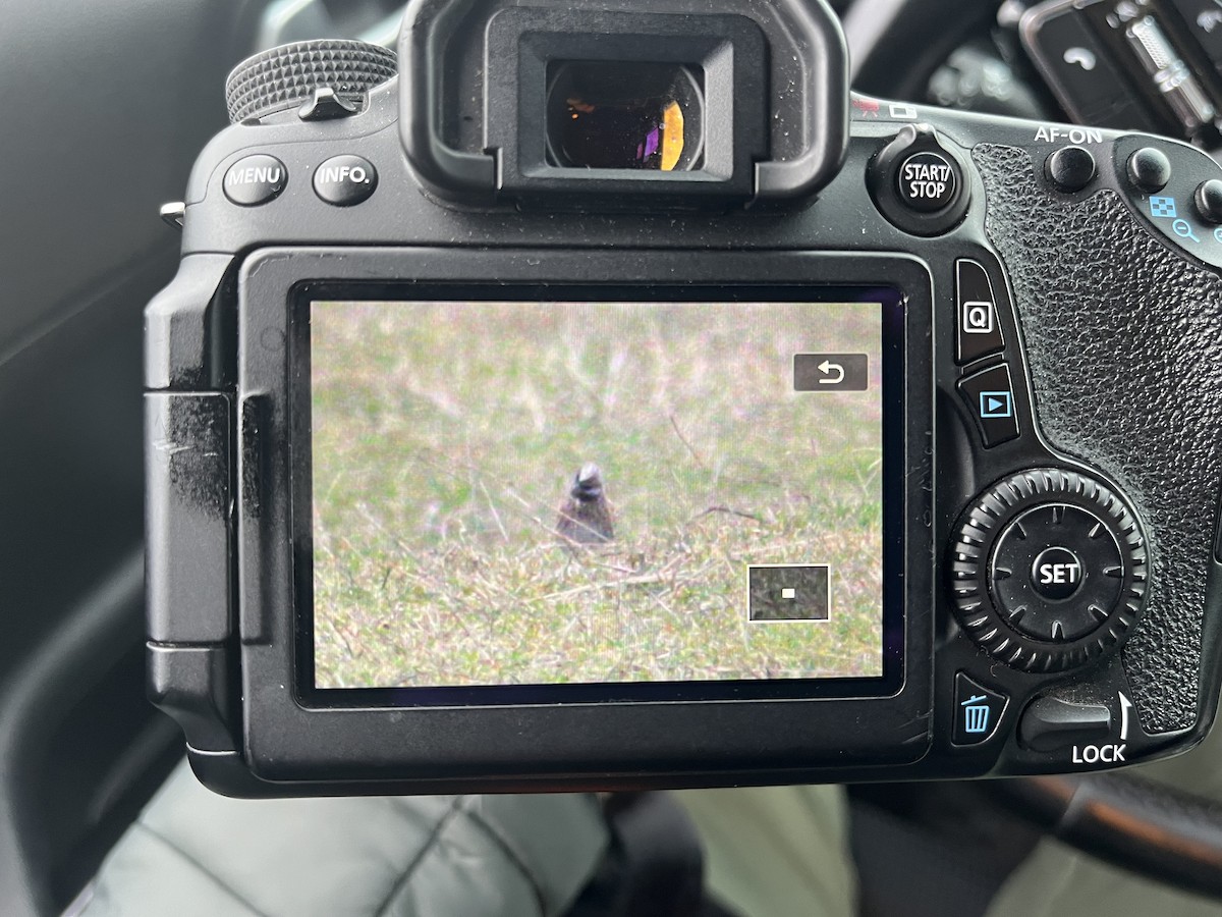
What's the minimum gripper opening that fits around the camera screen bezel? 7.6 cm
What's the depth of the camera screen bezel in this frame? 15.2 cm
